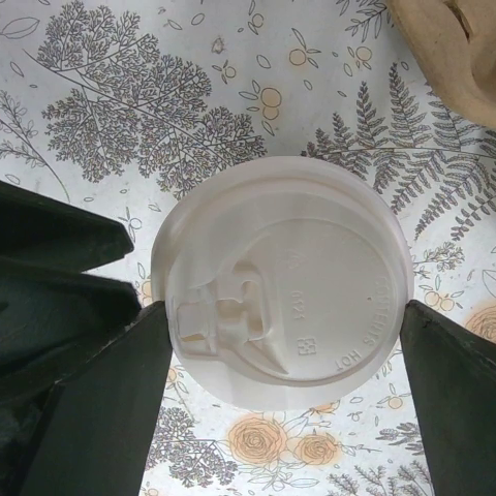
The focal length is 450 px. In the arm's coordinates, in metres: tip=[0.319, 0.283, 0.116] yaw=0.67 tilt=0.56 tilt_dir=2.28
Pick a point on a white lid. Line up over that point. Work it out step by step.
White lid: pixel (282, 262)
Going straight down, the gripper lands at: (285, 307)
Gap right in the picture ≈ -0.001 m
Gap up in the picture ≈ 0.020 m
Picture right, in the arm's axes = (cos(yaw), sin(yaw)) = (cos(0.67), sin(0.67)) = (0.784, 0.621)
Picture up, in the arm's axes = (-sin(yaw), cos(yaw)) = (-0.621, 0.784)
Move = gap right * picture right + gap up * picture up = -0.001 * (0.784, 0.621) + 0.020 * (-0.621, 0.784) = (-0.013, 0.015) m
Target = tip + move = (0.319, 0.283) + (-0.013, 0.015) = (0.306, 0.298) m
Length of the move = sqrt((-0.013)^2 + 0.015^2) = 0.01985 m
Lined up before the move (within 0.02 m)? 0.01985 < 0.02, so yes
